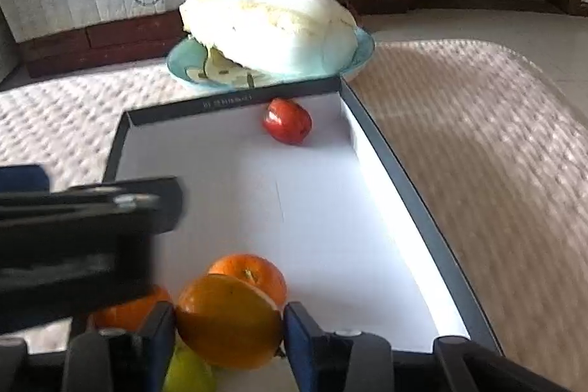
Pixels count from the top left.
### Horizontally in the image, is the shallow tray at x=411, y=212 on the left or the right of the orange at x=230, y=323?
1) right
2) left
1

### Starting at the green fruit at x=190, y=389 in the picture, would you move down or up to reach the shallow tray at x=411, y=212?
1) up
2) down
1

### Is the red fruit at x=288, y=122 slimmer than 6cm?
1) No
2) Yes
2

### Relative to the shallow tray at x=411, y=212, which way is the red fruit at x=288, y=122 in the photo: right or left?
1) left
2) right
1

